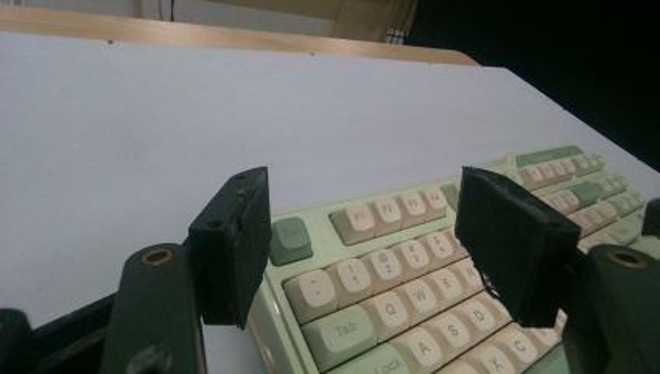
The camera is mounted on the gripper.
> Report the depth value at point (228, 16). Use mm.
1452
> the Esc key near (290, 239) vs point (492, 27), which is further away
point (492, 27)
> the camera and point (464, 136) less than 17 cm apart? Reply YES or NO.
NO.
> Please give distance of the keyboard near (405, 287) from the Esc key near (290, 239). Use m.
0.055
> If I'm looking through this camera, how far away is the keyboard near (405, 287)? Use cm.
14.9
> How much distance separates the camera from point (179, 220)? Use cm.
17.6
